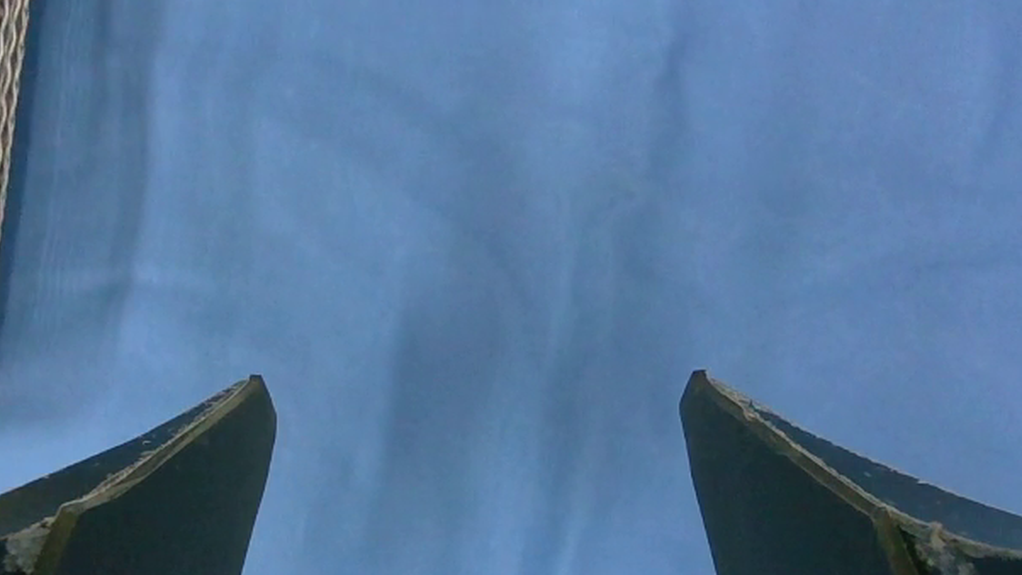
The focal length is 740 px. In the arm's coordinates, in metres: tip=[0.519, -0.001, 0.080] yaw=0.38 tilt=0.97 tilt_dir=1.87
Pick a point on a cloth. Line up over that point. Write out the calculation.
Cloth: pixel (474, 165)
Going straight down, the gripper lands at: (452, 387)
Offset right in the picture ≈ 0.007 m
Offset up in the picture ≈ 0.066 m
Picture right, in the arm's axes = (cos(yaw), sin(yaw)) = (cos(0.38), sin(0.38)) = (0.929, 0.371)
Picture up, in the arm's axes = (-sin(yaw), cos(yaw)) = (-0.371, 0.929)
Move = offset right × picture right + offset up × picture up = 0.007 × (0.929, 0.371) + 0.066 × (-0.371, 0.929) = (-0.018, 0.064) m
Target = tip + move = (0.519, -0.001) + (-0.018, 0.064) = (0.501, 0.063) m
Length of the move = √((-0.018)² + 0.064²) = 0.066 m
Lined up before the move (within 0.02 m)? 0.066 ≥ 0.02, so no
